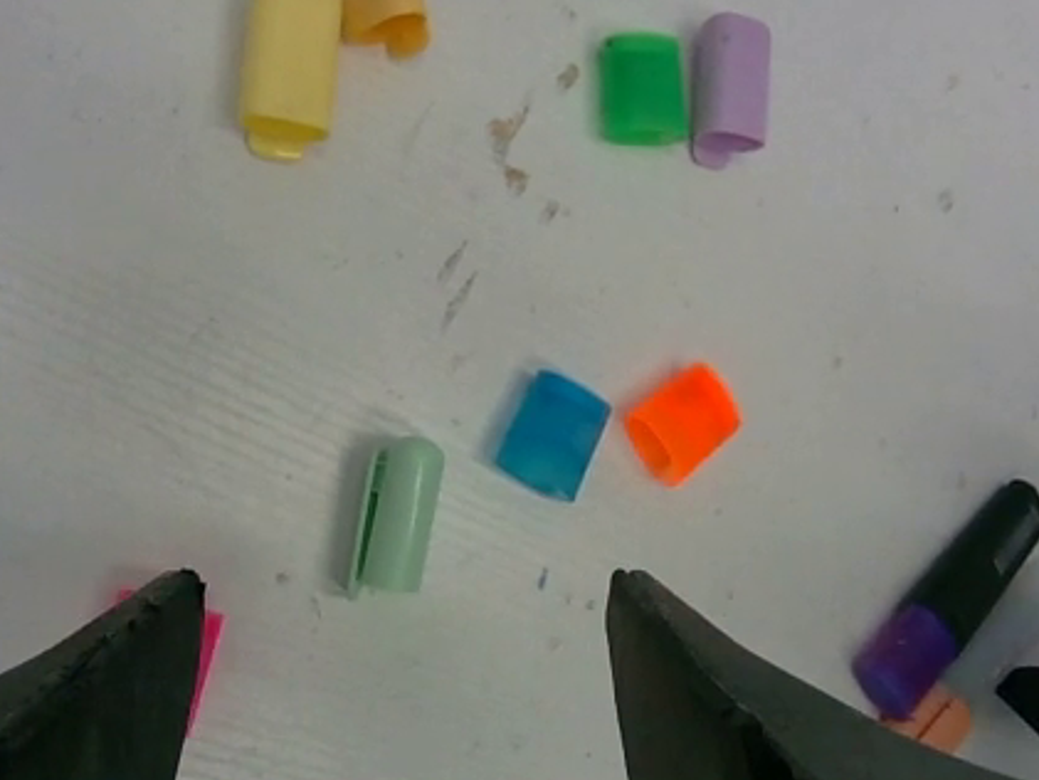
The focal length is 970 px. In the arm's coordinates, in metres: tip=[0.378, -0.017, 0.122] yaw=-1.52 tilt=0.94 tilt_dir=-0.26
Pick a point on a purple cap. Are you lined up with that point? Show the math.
Purple cap: at (734, 40)
Where the gripper would land if lowered straight down: (269, 539)
Gap right in the image ≈ 0.138 m
Gap up in the image ≈ 0.150 m
Image right, in the arm's axes = (cos(yaw), sin(yaw)) = (cos(-1.52), sin(-1.52)) = (0.051, -0.999)
Image up, in the arm's axes = (-sin(yaw), cos(yaw)) = (0.999, 0.051)
Move = gap right × image right + gap up × image up = 0.138 × (0.051, -0.999) + 0.150 × (0.999, 0.051) = (0.157, -0.130) m
Target = tip + move = (0.378, -0.017) + (0.157, -0.130) = (0.535, -0.147) m
Length of the move = √(0.157² + (-0.130)²) = 0.204 m
Lined up (within 0.02 m)? 0.204 ≥ 0.02, so no
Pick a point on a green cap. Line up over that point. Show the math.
Green cap: at (403, 472)
Where the gripper would land if lowered straight down: (269, 539)
Gap right in the image ≈ 0.030 m
Gap up in the image ≈ 0.018 m
Image right, in the arm's axes = (cos(yaw), sin(yaw)) = (cos(-1.52), sin(-1.52)) = (0.051, -0.999)
Image up, in the arm's axes = (-sin(yaw), cos(yaw)) = (0.999, 0.051)
Move = gap right × image right + gap up × image up = 0.030 × (0.051, -0.999) + 0.018 × (0.999, 0.051) = (0.020, -0.029) m
Target = tip + move = (0.378, -0.017) + (0.020, -0.029) = (0.398, -0.046) m
Length of the move = √(0.020² + (-0.029)²) = 0.035 m
Lined up before moving (within 0.02 m)? 0.035 ≥ 0.02, so no
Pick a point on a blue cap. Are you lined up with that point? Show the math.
Blue cap: at (551, 435)
Where the gripper would land if lowered straight down: (269, 539)
Gap right in the image ≈ 0.076 m
Gap up in the image ≈ 0.027 m
Image right, in the arm's axes = (cos(yaw), sin(yaw)) = (cos(-1.52), sin(-1.52)) = (0.051, -0.999)
Image up, in the arm's axes = (-sin(yaw), cos(yaw)) = (0.999, 0.051)
Move = gap right × image right + gap up × image up = 0.076 × (0.051, -0.999) + 0.027 × (0.999, 0.051) = (0.031, -0.075) m
Target = tip + move = (0.378, -0.017) + (0.031, -0.075) = (0.409, -0.092) m
Length of the move = √(0.031² + (-0.075)²) = 0.081 m
Lined up (within 0.02 m)? 0.081 ≥ 0.02, so no
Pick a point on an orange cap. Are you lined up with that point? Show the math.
Orange cap: at (689, 415)
Where the gripper would land if lowered straight down: (269, 539)
Gap right in the image ≈ 0.124 m
Gap up in the image ≈ 0.035 m
Image right, in the arm's axes = (cos(yaw), sin(yaw)) = (cos(-1.52), sin(-1.52)) = (0.051, -0.999)
Image up, in the arm's axes = (-sin(yaw), cos(yaw)) = (0.999, 0.051)
Move = gap right × image right + gap up × image up = 0.124 × (0.051, -0.999) + 0.035 × (0.999, 0.051) = (0.041, -0.122) m
Target = tip + move = (0.378, -0.017) + (0.041, -0.122) = (0.419, -0.139) m
Length of the move = √(0.041² + (-0.122)²) = 0.129 m
Lined up (within 0.02 m)? 0.129 ≥ 0.02, so no
